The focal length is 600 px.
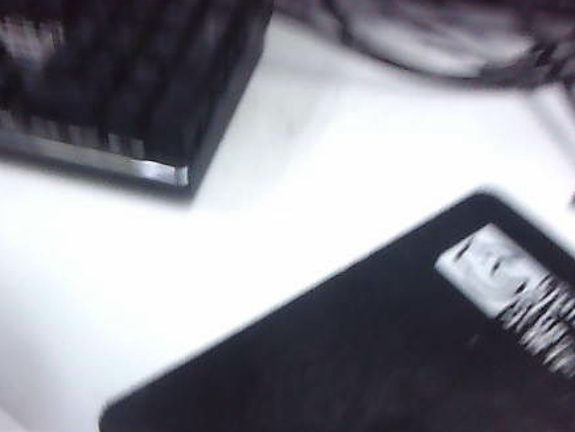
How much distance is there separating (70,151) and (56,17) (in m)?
0.079

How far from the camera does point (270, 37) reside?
380mm

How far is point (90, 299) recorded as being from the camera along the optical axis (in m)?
0.244

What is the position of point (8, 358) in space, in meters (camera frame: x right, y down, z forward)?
(-0.107, 0.055, 0.224)

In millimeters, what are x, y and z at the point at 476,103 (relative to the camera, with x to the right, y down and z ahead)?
(105, -63, 347)

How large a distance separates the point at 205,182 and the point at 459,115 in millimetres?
147

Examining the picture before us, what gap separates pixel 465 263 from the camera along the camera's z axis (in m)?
0.269

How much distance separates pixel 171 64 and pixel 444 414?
7.33 inches

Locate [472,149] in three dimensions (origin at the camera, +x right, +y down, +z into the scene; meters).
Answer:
(0.096, -0.034, 0.321)

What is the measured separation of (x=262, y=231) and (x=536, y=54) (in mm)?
190

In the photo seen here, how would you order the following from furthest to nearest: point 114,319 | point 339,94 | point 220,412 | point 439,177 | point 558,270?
point 339,94, point 439,177, point 558,270, point 114,319, point 220,412

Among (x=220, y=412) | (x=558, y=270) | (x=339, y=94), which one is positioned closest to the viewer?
(x=220, y=412)

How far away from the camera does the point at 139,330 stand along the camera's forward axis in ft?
0.773

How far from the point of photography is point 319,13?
398 mm

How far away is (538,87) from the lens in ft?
1.179

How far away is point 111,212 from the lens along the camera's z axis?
0.906 feet

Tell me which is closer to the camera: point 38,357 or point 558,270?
point 38,357

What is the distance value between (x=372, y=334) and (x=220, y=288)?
0.216ft

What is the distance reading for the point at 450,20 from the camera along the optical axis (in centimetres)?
39.9

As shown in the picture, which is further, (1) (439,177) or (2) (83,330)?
(1) (439,177)

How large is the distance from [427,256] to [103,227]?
0.146 meters

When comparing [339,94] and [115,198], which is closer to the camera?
[115,198]

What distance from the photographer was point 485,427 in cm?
21.9
